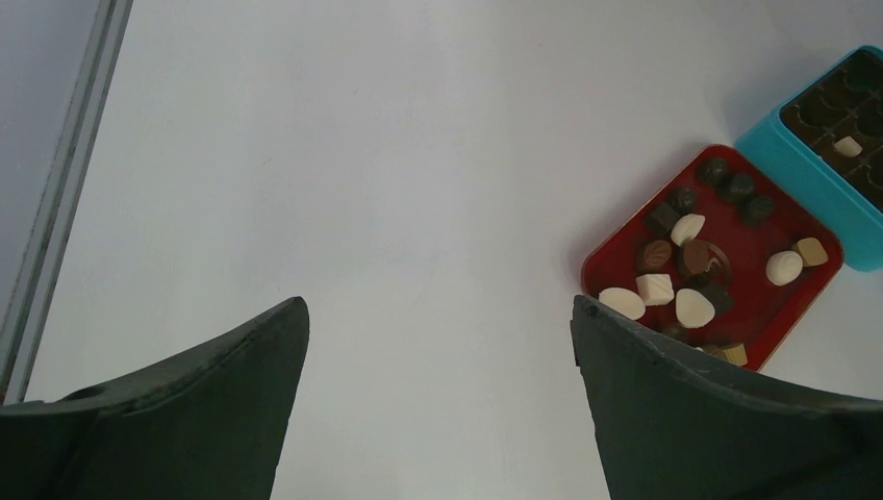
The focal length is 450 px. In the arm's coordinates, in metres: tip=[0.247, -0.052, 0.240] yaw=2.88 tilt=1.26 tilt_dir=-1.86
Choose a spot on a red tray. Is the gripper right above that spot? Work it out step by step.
Red tray: at (755, 323)
Where the gripper would land: (416, 377)
Offset right in the image ≈ 0.312 m
Offset up in the image ≈ 0.049 m
Image right, in the arm's axes = (cos(yaw), sin(yaw)) = (cos(2.88), sin(2.88)) = (-0.966, 0.259)
Image up, in the arm's axes = (-sin(yaw), cos(yaw)) = (-0.259, -0.966)
Move = offset right * image right + offset up * image up = 0.312 * (-0.966, 0.259) + 0.049 * (-0.259, -0.966) = (-0.314, 0.033) m
Goal = tip + move = (0.247, -0.052) + (-0.314, 0.033) = (-0.067, -0.019) m
Distance to move = sqrt((-0.314)^2 + 0.033^2) = 0.316 m
Lined up (within 0.02 m)? 0.316 >= 0.02, so no
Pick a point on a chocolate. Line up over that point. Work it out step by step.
Chocolate: at (682, 197)
Where the gripper would land: (416, 377)
Offset right in the image ≈ 0.254 m
Offset up in the image ≈ 0.168 m
Image right, in the arm's axes = (cos(yaw), sin(yaw)) = (cos(2.88), sin(2.88)) = (-0.966, 0.259)
Image up, in the arm's axes = (-sin(yaw), cos(yaw)) = (-0.259, -0.966)
Move = offset right * image right + offset up * image up = 0.254 * (-0.966, 0.259) + 0.168 * (-0.259, -0.966) = (-0.289, -0.097) m
Goal = tip + move = (0.247, -0.052) + (-0.289, -0.097) = (-0.042, -0.149) m
Distance to move = sqrt((-0.289)^2 + (-0.097)^2) = 0.305 m
Lined up before moving (within 0.02 m)? 0.305 >= 0.02, so no
